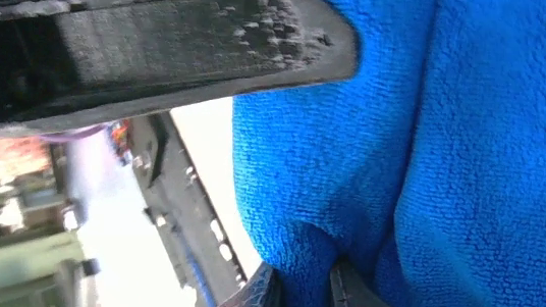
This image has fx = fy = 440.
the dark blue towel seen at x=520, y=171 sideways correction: Right 50 mm.
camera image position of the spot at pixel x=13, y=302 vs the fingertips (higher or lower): Lower.
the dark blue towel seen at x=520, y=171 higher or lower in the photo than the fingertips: Higher.
